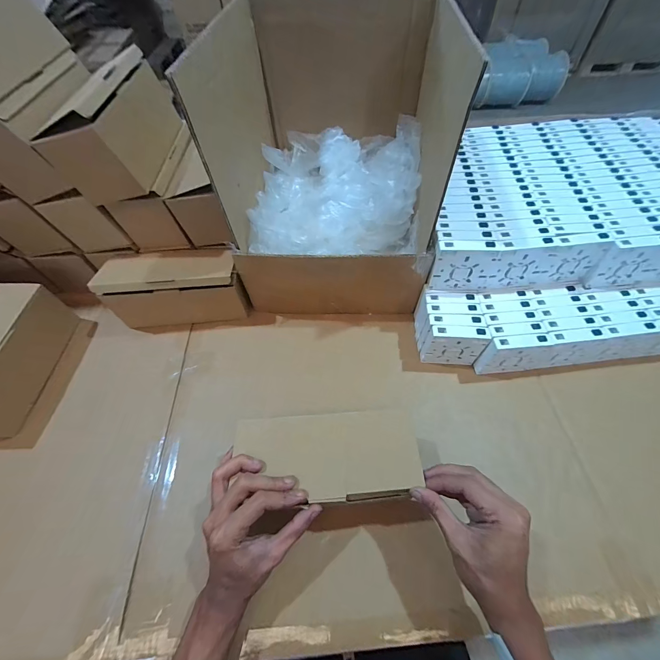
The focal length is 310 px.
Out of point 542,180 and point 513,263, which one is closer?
point 513,263

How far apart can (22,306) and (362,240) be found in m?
0.552

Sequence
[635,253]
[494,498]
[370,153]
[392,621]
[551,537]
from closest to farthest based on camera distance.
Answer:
[494,498] → [392,621] → [551,537] → [635,253] → [370,153]

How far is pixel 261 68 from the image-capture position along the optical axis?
1.660ft

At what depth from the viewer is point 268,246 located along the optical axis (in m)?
0.483

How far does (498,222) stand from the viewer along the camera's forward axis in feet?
1.499

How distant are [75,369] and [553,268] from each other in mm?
816

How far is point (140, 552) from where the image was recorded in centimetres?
39.9

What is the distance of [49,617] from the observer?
0.374 meters

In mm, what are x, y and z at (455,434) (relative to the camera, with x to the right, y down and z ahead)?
(191, 158, 460)

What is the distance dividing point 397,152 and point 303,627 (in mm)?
701

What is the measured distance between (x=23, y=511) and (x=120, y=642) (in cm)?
21.0

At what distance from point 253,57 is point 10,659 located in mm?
826

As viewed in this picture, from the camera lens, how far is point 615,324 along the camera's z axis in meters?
0.451

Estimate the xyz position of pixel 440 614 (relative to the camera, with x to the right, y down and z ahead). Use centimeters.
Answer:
(12.6, 31.8, 34.9)

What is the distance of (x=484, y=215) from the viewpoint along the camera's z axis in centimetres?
46.3

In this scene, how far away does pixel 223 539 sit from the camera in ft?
0.976

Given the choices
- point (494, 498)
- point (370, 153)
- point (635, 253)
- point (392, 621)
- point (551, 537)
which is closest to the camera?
point (494, 498)

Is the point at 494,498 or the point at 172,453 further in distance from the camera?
the point at 172,453

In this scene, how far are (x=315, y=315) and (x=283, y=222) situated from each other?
179 mm

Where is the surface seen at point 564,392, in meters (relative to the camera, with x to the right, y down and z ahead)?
(0.380, 0.100, 0.483)

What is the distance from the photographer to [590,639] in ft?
2.824
